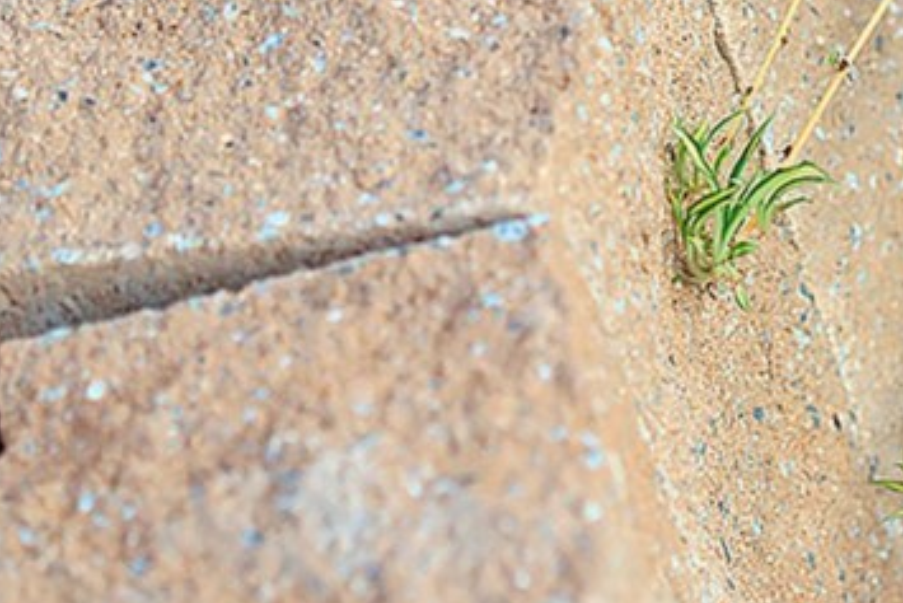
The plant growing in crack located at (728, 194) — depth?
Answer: It's about 118.9 cm away.
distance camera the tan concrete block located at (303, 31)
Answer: The camera is 117.4 cm from the tan concrete block located at (303, 31).
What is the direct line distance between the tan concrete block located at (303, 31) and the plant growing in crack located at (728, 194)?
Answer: It's about 12.3 cm.
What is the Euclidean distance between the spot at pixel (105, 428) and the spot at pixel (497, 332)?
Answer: Around 10.3 cm, point to point.
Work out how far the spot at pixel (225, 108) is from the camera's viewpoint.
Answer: Roughly 116.3 cm from the viewpoint.
